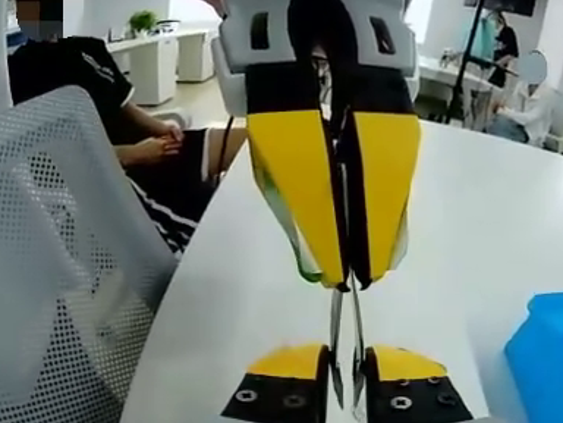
Q1. What's the z-distance of point (x=271, y=59) from the camera?
A1. about 3.6 inches

Q2. how far away is point (x=178, y=68) from the camera in this shot
A2. about 143.5 inches

Q3. If I'm looking through this camera, how far away is point (x=474, y=154)?
A3. about 18.7 inches

Q4. Depth reading at point (x=296, y=209)?
A4. about 3.0 inches

Q5. Distance, point (x=271, y=59) to point (x=283, y=160)?
A5. about 1.5 inches

Q6. Measured from the camera, is point (x=283, y=160) farther than point (x=144, y=85)?
A6. no

Q7. Next, the distance between point (x=144, y=85) and point (x=296, y=209).
A7. about 136.9 inches

Q8. How far off is point (x=474, y=154) from point (x=178, y=68)?
A8. about 158.6 inches

